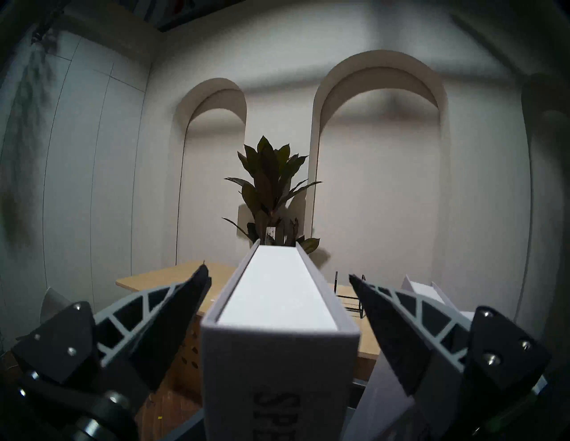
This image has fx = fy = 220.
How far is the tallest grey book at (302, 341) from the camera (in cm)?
6.9
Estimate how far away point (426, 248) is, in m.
1.256
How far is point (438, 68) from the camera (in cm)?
105.3
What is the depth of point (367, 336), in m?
0.658
